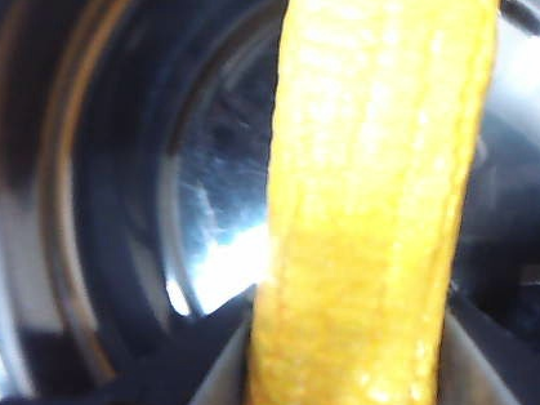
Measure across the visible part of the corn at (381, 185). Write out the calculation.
Physical size ≈ 3.4 cm
Edges: (269, 173), (464, 194)
Apparent size = sqrt((464 - 269)^2 + (194 - 173)^2) = 196 px
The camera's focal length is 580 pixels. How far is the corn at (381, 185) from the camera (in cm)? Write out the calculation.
Depth = focal length * physical size / apparent size = 580 * 3.4 / 196 = 10.1 cm
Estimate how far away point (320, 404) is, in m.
0.099
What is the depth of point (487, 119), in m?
0.188
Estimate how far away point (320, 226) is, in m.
0.096
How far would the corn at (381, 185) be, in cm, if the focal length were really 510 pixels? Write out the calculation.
Depth = focal length * physical size / apparent size = 510 * 3.4 / 196 = 8.8 cm
